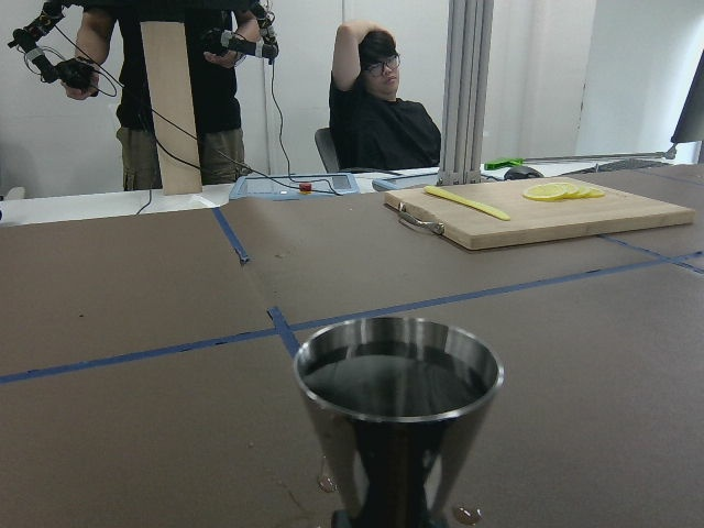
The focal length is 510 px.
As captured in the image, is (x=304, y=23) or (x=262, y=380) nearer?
(x=262, y=380)

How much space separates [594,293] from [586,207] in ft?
0.821

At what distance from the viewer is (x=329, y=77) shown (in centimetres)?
263.9

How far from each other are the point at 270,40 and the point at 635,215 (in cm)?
102.8

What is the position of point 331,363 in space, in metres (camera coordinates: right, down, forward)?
(-0.007, 0.033, 0.177)

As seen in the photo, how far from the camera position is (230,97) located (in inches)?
63.91

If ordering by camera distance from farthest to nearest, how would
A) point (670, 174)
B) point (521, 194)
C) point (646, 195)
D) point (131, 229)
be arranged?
point (670, 174), point (646, 195), point (521, 194), point (131, 229)

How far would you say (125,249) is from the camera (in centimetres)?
56.9

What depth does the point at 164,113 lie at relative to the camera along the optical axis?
4.008 feet

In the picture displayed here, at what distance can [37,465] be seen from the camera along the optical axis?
0.827 feet

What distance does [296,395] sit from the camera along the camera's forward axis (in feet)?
1.010

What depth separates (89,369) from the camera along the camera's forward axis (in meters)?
0.335

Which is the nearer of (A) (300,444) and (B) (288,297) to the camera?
(A) (300,444)

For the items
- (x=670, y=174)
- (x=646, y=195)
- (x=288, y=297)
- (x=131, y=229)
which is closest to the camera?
(x=288, y=297)

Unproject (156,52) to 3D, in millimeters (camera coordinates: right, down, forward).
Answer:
(-450, -494, 1174)

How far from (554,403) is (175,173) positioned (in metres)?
1.163

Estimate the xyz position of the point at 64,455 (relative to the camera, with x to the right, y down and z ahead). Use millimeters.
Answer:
(-146, 96, 259)

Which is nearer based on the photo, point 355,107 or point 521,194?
point 521,194

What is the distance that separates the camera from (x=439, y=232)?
60.0 cm

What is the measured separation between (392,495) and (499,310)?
0.922 feet

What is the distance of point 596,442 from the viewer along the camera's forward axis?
266 millimetres

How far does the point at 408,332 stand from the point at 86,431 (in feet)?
0.656

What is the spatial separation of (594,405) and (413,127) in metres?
1.793
